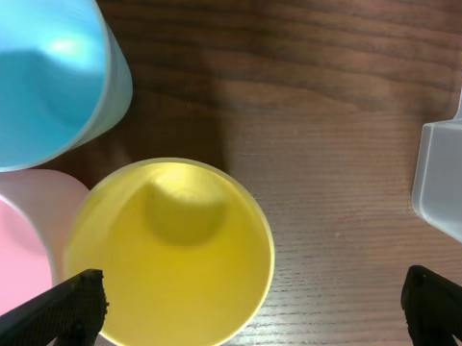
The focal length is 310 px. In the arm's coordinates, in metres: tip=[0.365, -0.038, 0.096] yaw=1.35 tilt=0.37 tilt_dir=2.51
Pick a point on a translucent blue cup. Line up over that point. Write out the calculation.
Translucent blue cup: pixel (35, 78)
Going straight down, the gripper lands at: (220, 208)
Gap right in the image ≈ -0.103 m
Gap up in the image ≈ 0.076 m
Image right, in the arm's axes = (cos(yaw), sin(yaw)) = (cos(1.35), sin(1.35)) = (0.219, 0.976)
Image up, in the arm's axes = (-sin(yaw), cos(yaw)) = (-0.976, 0.219)
Move = gap right * image right + gap up * image up = -0.103 * (0.219, 0.976) + 0.076 * (-0.976, 0.219) = (-0.097, -0.084) m
New position = tip + move = (0.365, -0.038) + (-0.097, -0.084) = (0.268, -0.122) m
Distance to move = sqrt((-0.097)^2 + (-0.084)^2) = 0.128 m
Lined up before moving (within 0.02 m)? 0.128 >= 0.02, so no
